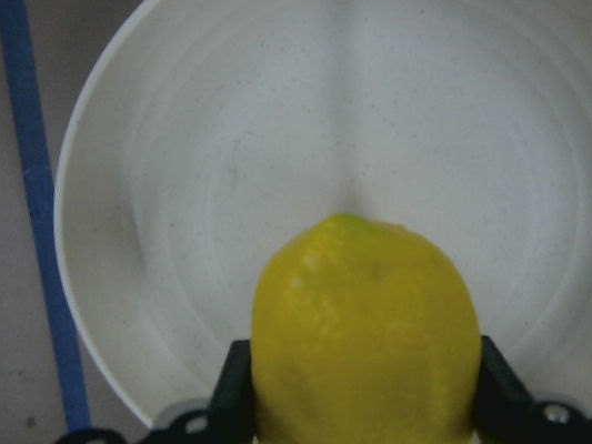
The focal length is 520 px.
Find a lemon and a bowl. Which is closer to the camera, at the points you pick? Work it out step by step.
Lemon: pixel (367, 349), depth ≈ 12.1 cm
Bowl: pixel (433, 72), depth ≈ 16.8 cm
Depths: 12.1 < 16.8
Closer to the camera: lemon
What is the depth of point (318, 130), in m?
0.17
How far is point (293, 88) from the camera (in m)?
0.17
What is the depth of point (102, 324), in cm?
16.9
